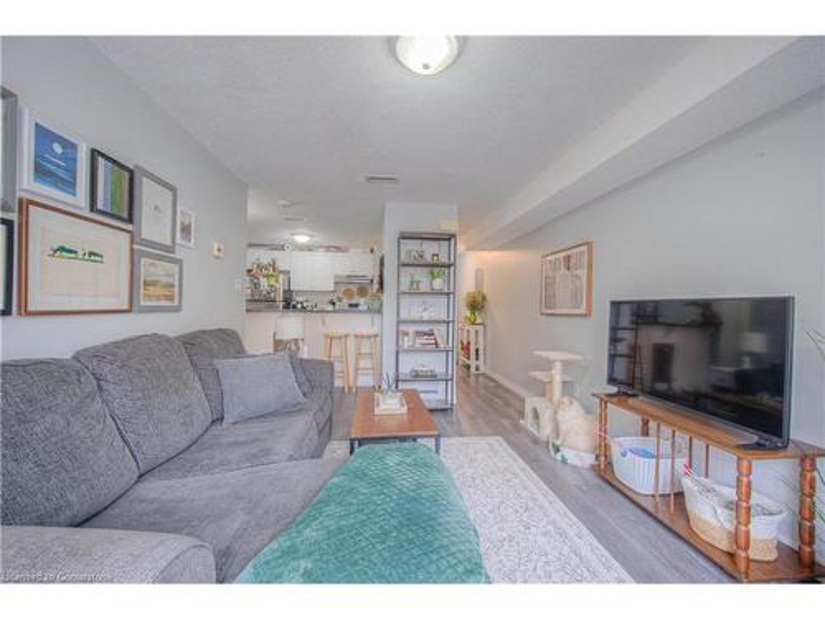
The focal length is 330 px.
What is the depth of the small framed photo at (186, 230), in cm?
231.4
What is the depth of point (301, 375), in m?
2.545
